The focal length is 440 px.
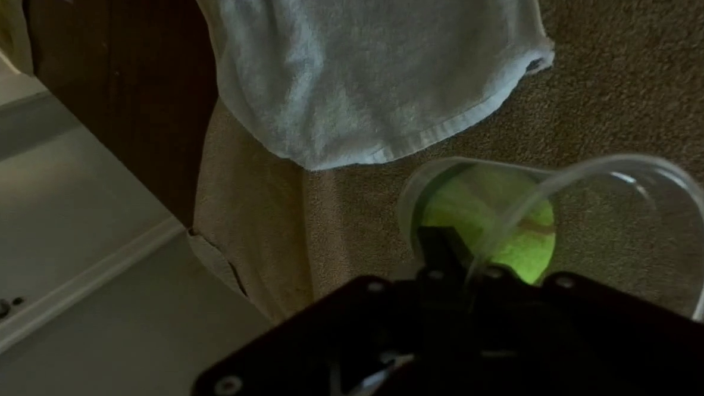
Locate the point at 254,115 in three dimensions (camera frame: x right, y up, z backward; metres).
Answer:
(-0.096, 0.082, -0.437)

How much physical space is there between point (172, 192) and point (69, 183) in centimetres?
170.7

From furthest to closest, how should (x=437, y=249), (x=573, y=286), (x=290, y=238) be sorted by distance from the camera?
(x=290, y=238) > (x=437, y=249) > (x=573, y=286)

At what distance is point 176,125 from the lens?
25.36 inches

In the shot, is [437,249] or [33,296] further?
[33,296]

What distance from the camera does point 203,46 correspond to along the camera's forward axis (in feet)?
1.695

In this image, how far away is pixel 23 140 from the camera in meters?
2.168

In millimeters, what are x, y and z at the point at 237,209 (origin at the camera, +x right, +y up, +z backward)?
(-168, -17, -642)

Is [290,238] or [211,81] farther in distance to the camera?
[290,238]

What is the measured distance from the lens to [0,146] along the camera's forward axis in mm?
2106

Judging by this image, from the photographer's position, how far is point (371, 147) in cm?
41.8

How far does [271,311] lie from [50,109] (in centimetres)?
221.7

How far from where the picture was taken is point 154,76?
61.0cm

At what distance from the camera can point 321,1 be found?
37.5cm

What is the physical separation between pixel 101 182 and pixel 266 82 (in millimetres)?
2101

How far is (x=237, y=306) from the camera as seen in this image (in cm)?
206.5

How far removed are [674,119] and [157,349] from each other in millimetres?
2017

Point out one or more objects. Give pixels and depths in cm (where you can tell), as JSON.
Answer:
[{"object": "yellow-green tennis ball", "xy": [484, 206]}, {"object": "pale cloth", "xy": [366, 69], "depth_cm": 38.5}]
